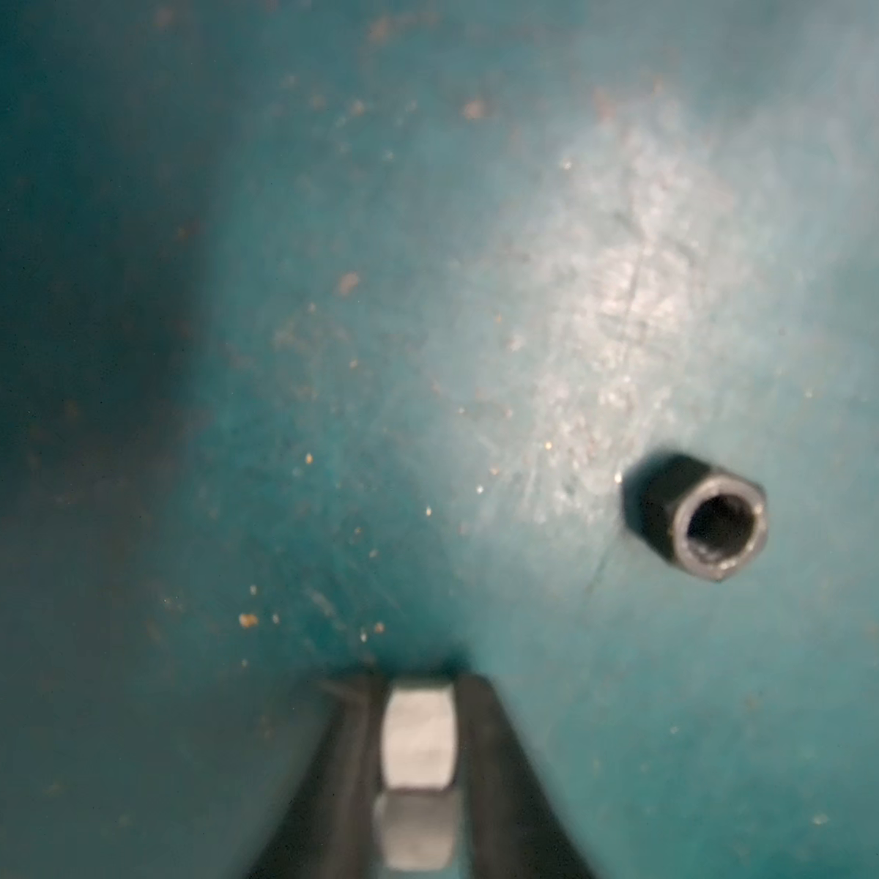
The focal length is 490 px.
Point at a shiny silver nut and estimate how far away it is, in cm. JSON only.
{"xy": [704, 507], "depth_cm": 9.0}
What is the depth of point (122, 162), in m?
0.07
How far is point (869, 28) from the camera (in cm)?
7.9
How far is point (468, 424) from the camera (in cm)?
8.6
